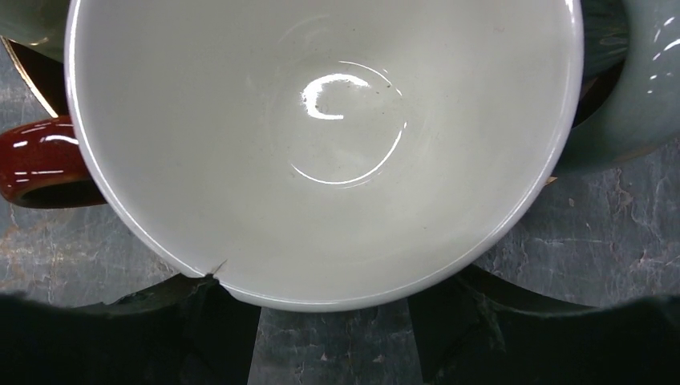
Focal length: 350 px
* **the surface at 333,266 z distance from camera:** 0.085 m
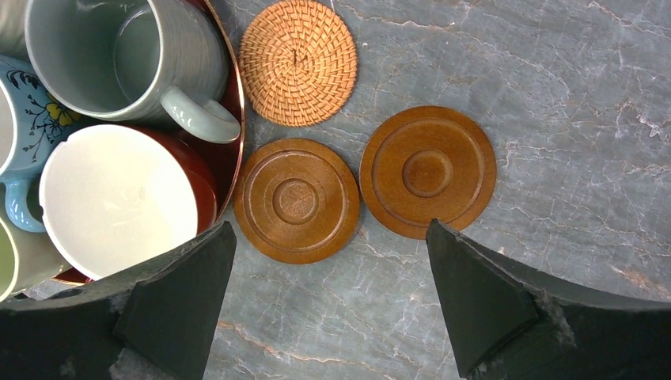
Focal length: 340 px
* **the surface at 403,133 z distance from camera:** 0.274 m
